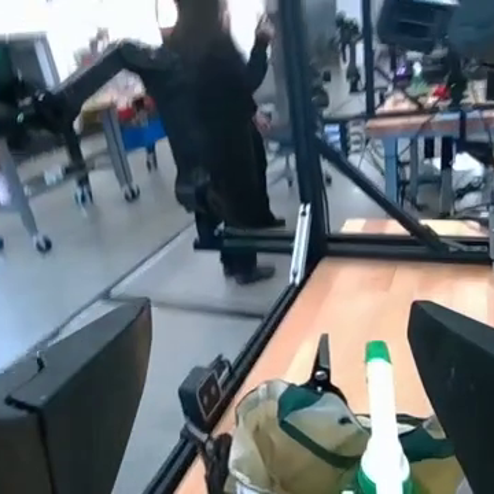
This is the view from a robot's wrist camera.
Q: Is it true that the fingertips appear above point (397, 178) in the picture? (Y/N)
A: N.
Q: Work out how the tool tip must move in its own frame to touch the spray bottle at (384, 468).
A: Go 0.068 m to the right, 0.147 m down and 0.090 m forward.
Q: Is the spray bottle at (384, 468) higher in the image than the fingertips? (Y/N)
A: N.
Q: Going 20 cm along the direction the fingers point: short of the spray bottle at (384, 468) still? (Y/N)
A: N
